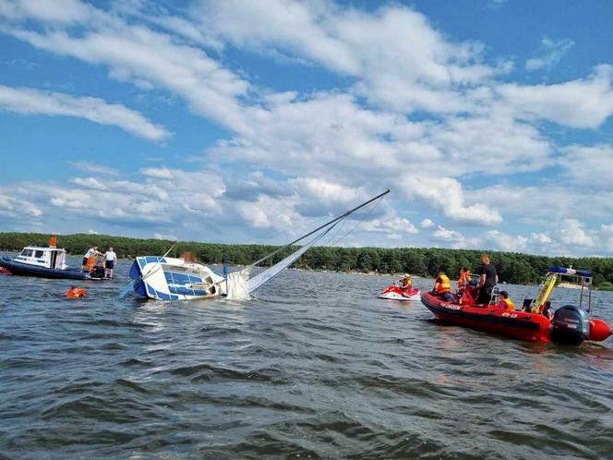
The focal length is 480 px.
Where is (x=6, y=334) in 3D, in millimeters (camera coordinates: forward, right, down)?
(11562, -7269, 2535)

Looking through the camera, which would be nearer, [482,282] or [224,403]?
[224,403]

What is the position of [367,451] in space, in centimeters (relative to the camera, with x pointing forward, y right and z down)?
(569, 73, 263)

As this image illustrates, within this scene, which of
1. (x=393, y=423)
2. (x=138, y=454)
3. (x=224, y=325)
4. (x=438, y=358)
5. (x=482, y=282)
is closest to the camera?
(x=138, y=454)

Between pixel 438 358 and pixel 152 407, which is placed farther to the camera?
pixel 438 358

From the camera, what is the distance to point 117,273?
41.2m

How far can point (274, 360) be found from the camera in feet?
33.7

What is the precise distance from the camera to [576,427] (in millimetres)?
7293

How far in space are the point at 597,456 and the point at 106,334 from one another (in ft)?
35.7

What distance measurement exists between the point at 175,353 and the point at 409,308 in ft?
62.3

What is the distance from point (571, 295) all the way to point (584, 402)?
62908 mm

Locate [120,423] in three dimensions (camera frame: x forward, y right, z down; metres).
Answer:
(6.12, -2.38, 2.48)

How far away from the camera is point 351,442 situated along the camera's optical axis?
5898 millimetres

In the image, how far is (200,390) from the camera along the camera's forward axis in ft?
25.5

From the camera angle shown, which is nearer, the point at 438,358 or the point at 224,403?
the point at 224,403

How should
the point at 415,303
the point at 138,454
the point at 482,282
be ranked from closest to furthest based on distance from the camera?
1. the point at 138,454
2. the point at 482,282
3. the point at 415,303

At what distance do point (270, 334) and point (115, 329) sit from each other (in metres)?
4.30

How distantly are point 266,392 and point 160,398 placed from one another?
1.67m

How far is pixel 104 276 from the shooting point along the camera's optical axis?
31250mm

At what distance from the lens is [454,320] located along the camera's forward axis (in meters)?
18.8

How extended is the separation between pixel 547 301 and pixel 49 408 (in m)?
16.2

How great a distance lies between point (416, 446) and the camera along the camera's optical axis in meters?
5.93

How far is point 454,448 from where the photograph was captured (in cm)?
597
